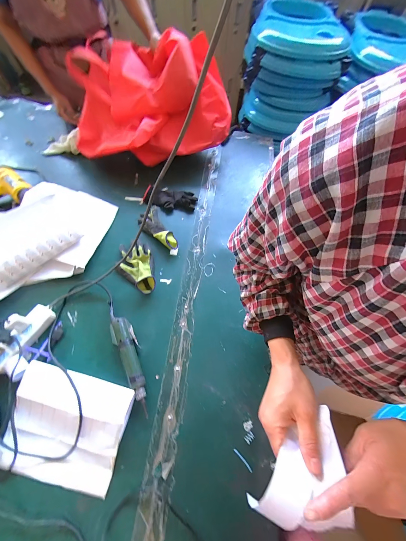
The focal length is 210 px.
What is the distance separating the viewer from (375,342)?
0.653 feet

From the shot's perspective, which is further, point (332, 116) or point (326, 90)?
point (326, 90)

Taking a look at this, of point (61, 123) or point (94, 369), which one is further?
point (61, 123)

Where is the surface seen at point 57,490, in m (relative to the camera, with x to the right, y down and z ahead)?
(-0.317, 0.479, 0.463)

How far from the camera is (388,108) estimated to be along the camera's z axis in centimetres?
12.6

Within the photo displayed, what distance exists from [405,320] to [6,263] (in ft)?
2.74

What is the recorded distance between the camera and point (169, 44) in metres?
0.73

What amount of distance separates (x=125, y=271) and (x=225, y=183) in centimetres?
53.7

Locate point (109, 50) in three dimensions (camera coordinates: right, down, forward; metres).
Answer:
(-0.345, -0.816, 0.789)

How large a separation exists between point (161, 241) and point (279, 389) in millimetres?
548

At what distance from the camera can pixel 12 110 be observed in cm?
96.9

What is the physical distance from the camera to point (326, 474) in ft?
0.78

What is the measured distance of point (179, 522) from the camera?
442 millimetres

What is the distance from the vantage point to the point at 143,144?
75.8 cm

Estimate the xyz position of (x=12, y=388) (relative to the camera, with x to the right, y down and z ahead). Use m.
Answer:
(-0.472, 0.292, 0.527)

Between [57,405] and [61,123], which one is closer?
[57,405]

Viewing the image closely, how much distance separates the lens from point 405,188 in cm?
13.7

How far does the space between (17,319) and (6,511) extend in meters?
0.39

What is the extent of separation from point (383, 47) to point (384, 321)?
6.059ft

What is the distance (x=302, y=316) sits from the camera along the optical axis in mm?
399

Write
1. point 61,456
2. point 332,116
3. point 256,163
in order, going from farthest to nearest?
point 256,163 → point 61,456 → point 332,116

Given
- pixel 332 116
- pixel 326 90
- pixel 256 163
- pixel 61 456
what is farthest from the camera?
pixel 326 90

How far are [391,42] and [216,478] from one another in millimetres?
2159
